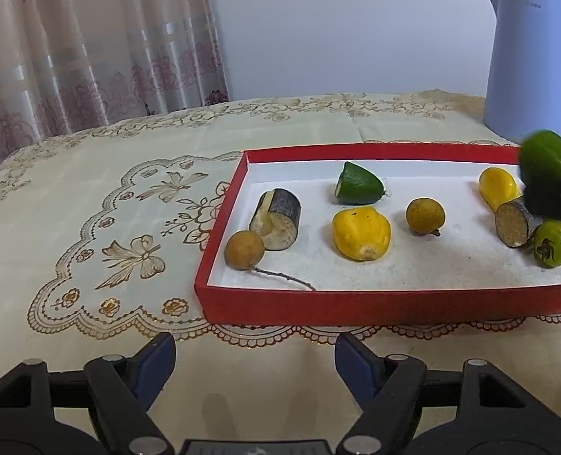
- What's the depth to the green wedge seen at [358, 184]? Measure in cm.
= 29.2
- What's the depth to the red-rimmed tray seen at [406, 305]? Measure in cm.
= 19.2
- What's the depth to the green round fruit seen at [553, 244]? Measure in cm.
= 21.3
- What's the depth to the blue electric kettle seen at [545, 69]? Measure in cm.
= 35.1
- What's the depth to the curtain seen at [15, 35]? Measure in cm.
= 62.3
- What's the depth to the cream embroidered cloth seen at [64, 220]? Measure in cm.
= 35.2
